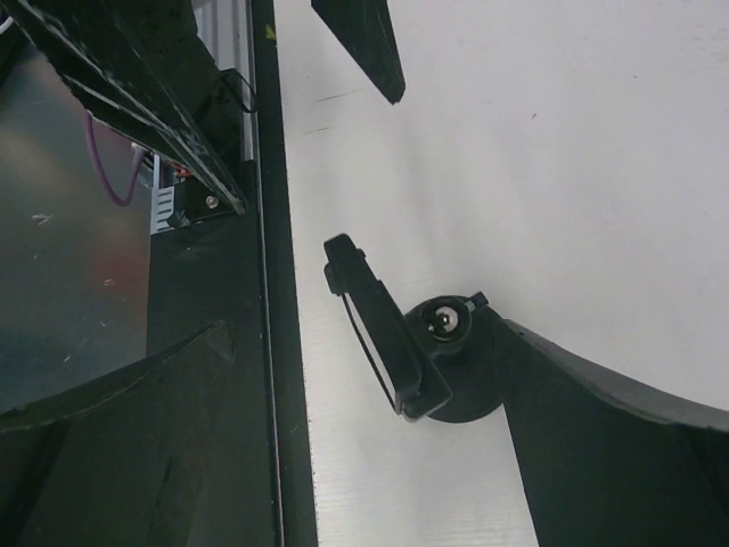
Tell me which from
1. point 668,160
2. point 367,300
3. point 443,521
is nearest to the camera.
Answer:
point 367,300

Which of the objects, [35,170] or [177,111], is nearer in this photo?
[177,111]

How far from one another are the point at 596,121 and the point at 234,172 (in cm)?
38.8

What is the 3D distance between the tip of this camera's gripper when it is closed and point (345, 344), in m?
0.280

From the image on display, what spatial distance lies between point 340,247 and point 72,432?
0.472 feet

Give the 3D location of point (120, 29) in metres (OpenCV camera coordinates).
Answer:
(-0.079, -0.080, 0.141)

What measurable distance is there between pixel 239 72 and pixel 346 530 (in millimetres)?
520

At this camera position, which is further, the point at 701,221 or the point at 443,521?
the point at 701,221

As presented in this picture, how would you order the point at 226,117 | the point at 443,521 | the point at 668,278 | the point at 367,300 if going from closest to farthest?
the point at 367,300 → the point at 443,521 → the point at 668,278 → the point at 226,117

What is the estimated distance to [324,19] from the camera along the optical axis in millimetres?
214

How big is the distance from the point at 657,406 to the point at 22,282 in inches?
24.90

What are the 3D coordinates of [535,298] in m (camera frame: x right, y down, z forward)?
(0.155, 0.017, 0.405)

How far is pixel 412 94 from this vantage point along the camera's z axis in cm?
49.7

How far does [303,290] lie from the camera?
45.0 centimetres

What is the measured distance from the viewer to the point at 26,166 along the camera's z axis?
57.3cm

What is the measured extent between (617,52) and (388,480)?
0.487m

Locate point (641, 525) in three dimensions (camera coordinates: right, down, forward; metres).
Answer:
(0.045, 0.040, 0.072)

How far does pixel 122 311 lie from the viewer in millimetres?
480

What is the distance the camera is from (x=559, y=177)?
43.6cm

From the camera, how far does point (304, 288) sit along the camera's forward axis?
0.450 metres

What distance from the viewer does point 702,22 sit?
457 millimetres

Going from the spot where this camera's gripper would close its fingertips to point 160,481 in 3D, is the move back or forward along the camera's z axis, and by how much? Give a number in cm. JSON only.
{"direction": "back", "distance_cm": 5.1}

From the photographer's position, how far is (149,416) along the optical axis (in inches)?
3.70

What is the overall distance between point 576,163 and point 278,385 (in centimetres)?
36.4

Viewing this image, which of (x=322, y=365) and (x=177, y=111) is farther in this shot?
(x=322, y=365)

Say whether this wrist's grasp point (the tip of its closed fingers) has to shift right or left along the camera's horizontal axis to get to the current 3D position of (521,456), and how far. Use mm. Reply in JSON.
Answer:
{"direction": "right", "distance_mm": 45}

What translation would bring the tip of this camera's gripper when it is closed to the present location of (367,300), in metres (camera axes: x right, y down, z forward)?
(0.002, -0.009, 0.044)
